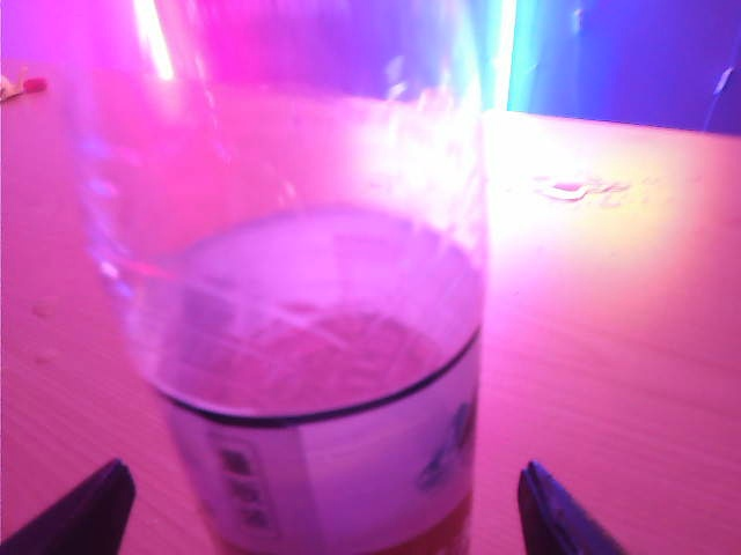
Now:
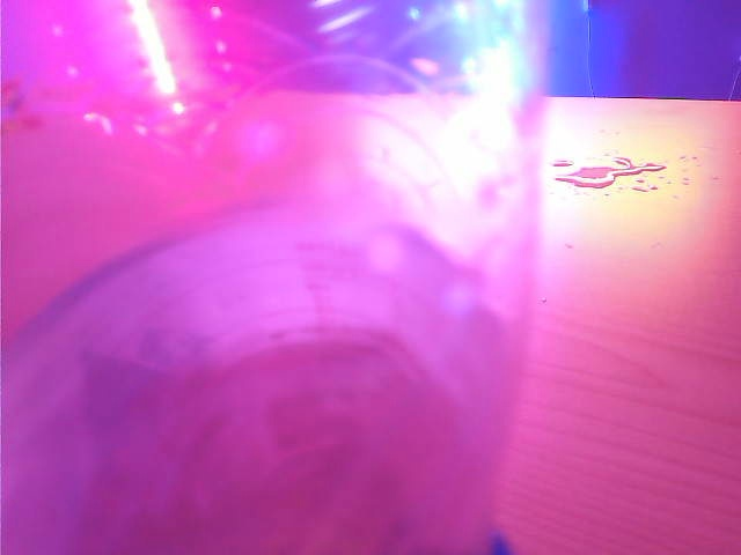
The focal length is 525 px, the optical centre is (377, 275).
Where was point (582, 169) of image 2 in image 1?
[558, 184]
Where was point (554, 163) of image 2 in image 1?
[534, 177]
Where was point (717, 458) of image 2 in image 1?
[643, 420]
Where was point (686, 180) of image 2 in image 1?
[645, 200]
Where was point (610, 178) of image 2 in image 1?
[581, 194]
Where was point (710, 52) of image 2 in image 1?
[690, 84]
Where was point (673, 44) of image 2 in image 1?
[656, 73]
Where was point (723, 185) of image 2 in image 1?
[677, 207]
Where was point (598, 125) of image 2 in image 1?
[575, 146]
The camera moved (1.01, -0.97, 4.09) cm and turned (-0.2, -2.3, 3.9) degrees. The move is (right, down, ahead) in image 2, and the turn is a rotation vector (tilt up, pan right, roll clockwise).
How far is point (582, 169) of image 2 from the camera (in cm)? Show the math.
Match in image 1: (558, 184)
Lens distortion: small
Corrected for the turn = (558, 184) rotated by (0.2, 2.3, -3.9) degrees = (575, 168)
Disparity in x = 575 - 582 = -7 px, too small to triangulate
Depth ≈ 38.6 cm
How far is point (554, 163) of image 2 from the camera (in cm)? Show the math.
Match in image 1: (534, 177)
Lens distortion: small
Corrected for the turn = (534, 177) rotated by (0.2, 2.3, -3.9) degrees = (550, 163)
Disparity in x = 550 - 554 = -4 px, too small to triangulate
Depth ≈ 40.0 cm
